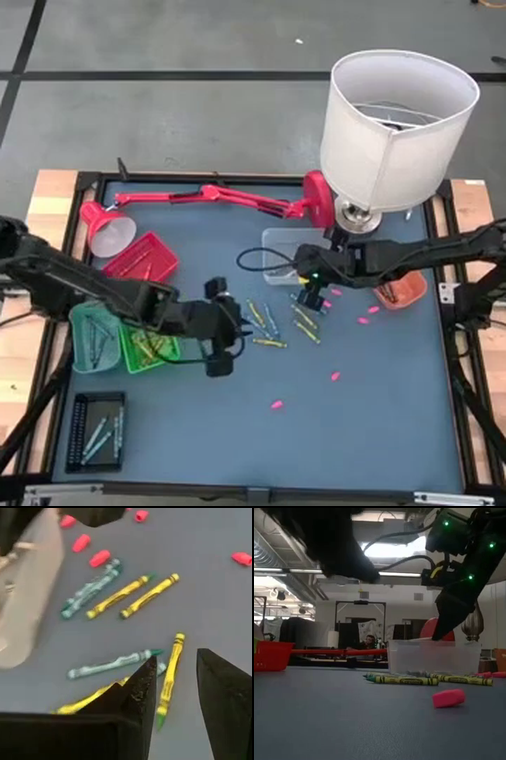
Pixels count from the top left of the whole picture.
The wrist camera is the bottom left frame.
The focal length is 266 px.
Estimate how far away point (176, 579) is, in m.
0.295
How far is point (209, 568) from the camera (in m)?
0.305
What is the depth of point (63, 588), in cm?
30.4
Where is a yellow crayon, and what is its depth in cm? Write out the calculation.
Pixel: (167, 686)
Opposite edges: (158, 730), (180, 632)
Span in the image = sqrt((180 - 158)^2 + (730 - 632)^2) = 100 px
True span: about 9.0 cm
Distance = focal length * true span / span in the image = 266 * 9.0 / 100 = 23.9 cm
